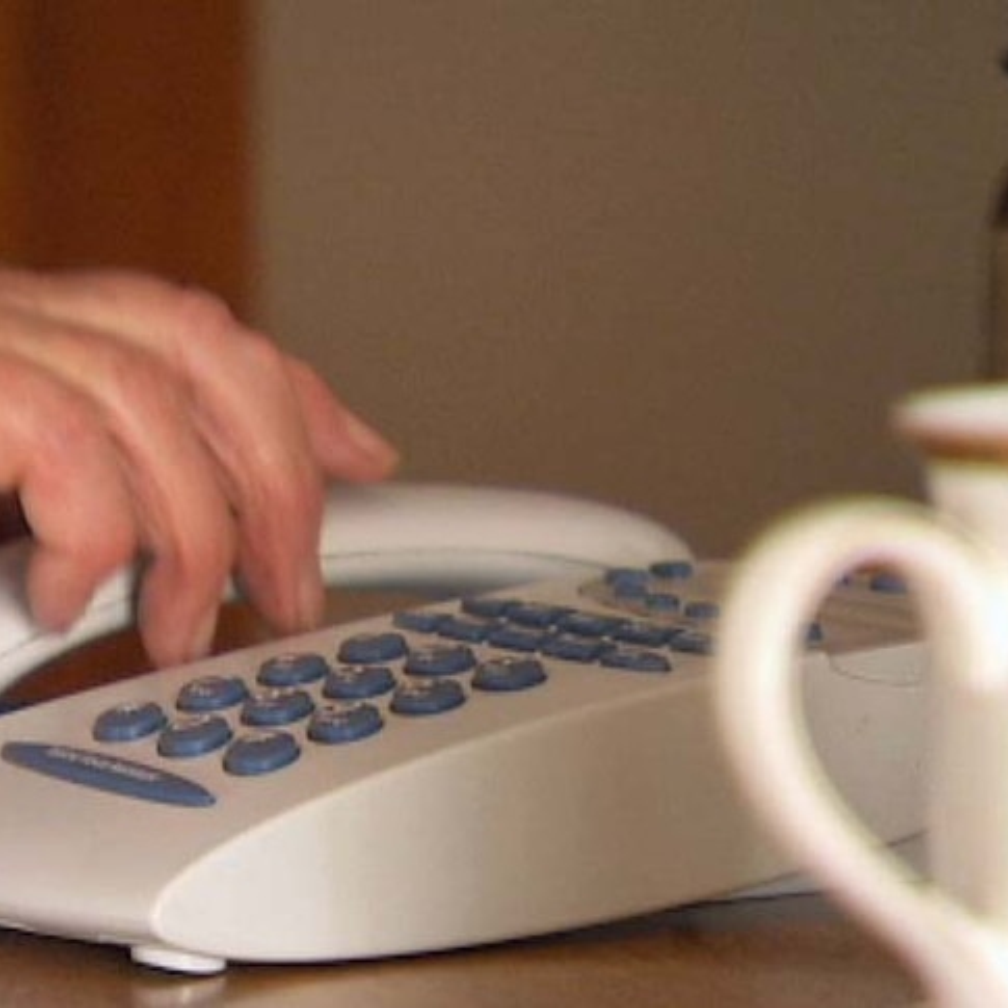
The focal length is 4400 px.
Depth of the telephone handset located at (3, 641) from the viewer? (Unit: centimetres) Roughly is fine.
~80 centimetres.

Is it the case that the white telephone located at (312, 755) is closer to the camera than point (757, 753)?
No.

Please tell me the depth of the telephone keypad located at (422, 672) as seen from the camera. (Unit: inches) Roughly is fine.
~30 inches.

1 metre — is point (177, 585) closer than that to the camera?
Yes.

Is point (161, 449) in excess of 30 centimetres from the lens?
Yes.

